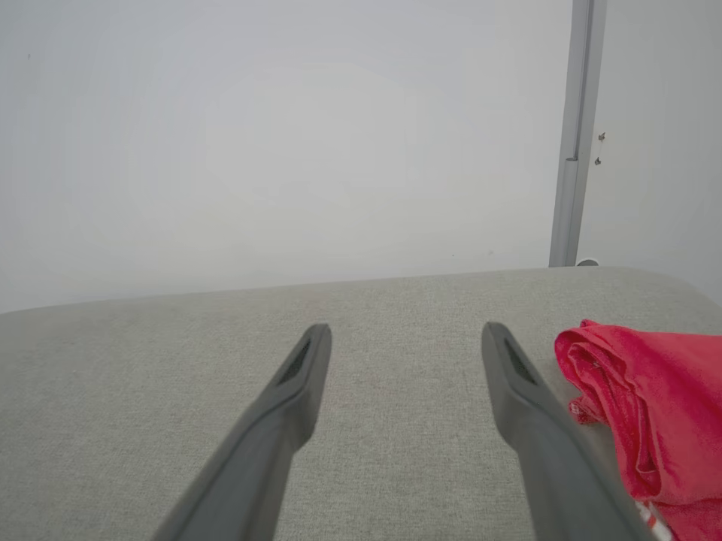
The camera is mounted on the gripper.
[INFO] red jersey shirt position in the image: (708, 406)
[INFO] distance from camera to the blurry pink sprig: not found
